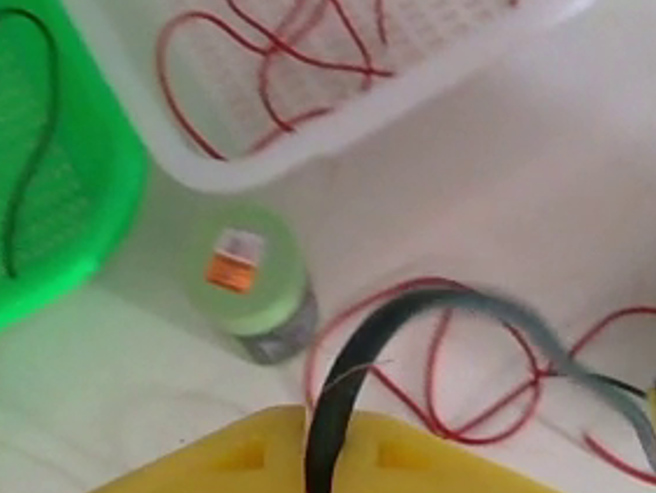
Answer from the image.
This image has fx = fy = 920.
Camera-to-pixel x=426, y=232 range in centimeters? Roughly is fine.
48 cm
Roughly how far is pixel x=505, y=297 from pixel x=426, y=232 in the actual scene in centimeters? Roughly is fine.
5 cm
Where along the depth axis is pixel x=323, y=94, counting from the camera in centimeters? Roughly is fine.
50 cm
Which object has the greater depth, pixel x=451, y=466 or pixel x=505, y=297?
pixel x=505, y=297
Who is nearer to the camera, pixel x=85, y=202 or pixel x=264, y=489?
pixel x=264, y=489
Find the distance between pixel x=615, y=192 and the camera. [centimeters] Roughly is fine.
48 cm
